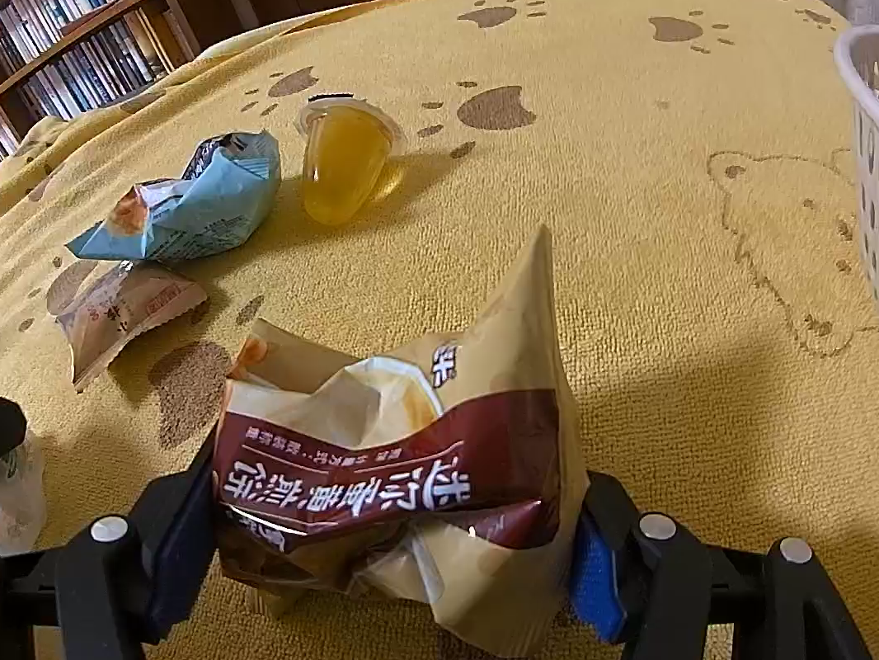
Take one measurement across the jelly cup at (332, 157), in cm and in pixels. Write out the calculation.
Real size ≈ 5.1 cm
Edge pixels: (303, 207), (366, 101)
Size in the image = √((366 − 303)² + (207 − 101)²) = 123 px
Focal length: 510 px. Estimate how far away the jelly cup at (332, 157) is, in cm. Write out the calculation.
Depth = focal length × real size ÷ size in the image = 510 × 5.1 ÷ 123 = 21.1 cm
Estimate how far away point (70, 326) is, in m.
0.195
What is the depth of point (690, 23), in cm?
24.0
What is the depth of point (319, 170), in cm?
19.6
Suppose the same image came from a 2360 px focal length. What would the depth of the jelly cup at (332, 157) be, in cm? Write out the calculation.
Depth = focal length × real size ÷ size in the image = 2360 × 5.1 ÷ 123 = 97.9 cm
